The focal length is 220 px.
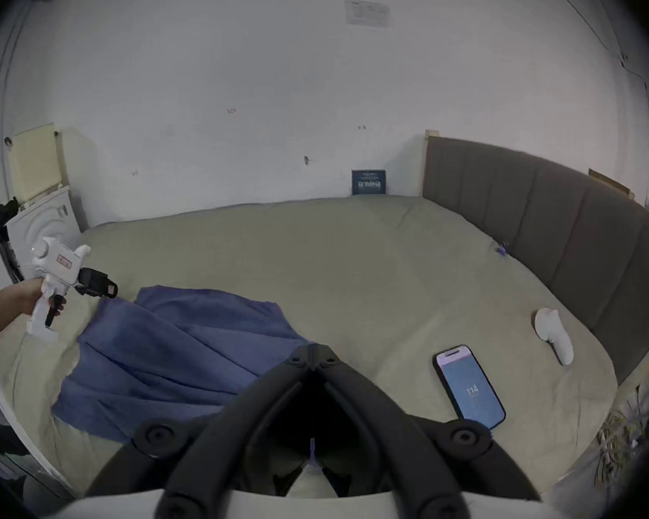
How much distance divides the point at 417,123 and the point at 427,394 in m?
1.141

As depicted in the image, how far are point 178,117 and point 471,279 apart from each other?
1.325m

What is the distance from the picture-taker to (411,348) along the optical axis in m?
0.320

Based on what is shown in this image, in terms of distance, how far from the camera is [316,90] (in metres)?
0.808

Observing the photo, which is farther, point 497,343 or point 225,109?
point 225,109

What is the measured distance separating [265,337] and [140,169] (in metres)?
1.236

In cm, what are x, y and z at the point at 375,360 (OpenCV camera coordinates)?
(7.8, 15.3, 30.9)

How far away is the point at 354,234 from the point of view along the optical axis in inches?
25.87

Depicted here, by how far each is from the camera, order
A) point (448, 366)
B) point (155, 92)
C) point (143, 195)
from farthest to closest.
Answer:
1. point (143, 195)
2. point (155, 92)
3. point (448, 366)

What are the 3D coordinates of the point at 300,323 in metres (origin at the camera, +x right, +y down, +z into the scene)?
(-0.041, 0.113, 0.377)

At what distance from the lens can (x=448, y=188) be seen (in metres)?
0.781

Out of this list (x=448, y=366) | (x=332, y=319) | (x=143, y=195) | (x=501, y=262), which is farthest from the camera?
(x=143, y=195)

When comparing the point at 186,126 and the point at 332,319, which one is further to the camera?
the point at 186,126

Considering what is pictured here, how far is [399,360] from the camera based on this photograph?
30.5 centimetres

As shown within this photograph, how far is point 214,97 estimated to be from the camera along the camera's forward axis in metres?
0.761

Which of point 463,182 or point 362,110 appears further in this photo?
point 362,110

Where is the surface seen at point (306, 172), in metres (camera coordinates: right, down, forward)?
(-0.088, -0.418, 1.013)

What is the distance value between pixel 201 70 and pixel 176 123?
0.294 meters

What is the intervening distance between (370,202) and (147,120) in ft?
3.999

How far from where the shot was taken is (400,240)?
598 mm

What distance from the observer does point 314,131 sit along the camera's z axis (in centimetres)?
91.3

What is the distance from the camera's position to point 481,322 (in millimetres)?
334

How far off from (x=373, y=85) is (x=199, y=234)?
100.7 centimetres
